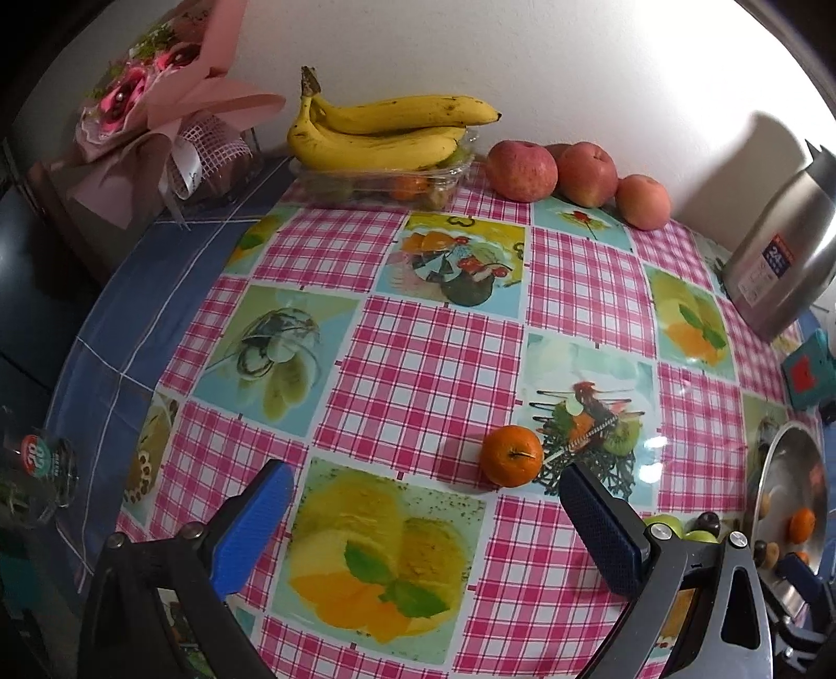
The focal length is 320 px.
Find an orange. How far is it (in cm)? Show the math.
Location: (512, 451)
Opposite edges: (504, 486), (519, 425)
Size in pixels = √((519 − 504)² + (486 − 425)²) = 63 px
Actual size ≈ 3.5 cm
Depth = focal length × actual size / size in pixels = 320 × 3.5 / 63 = 17.8 cm
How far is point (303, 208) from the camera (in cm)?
30.4
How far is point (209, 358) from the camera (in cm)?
22.4
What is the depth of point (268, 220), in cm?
29.8
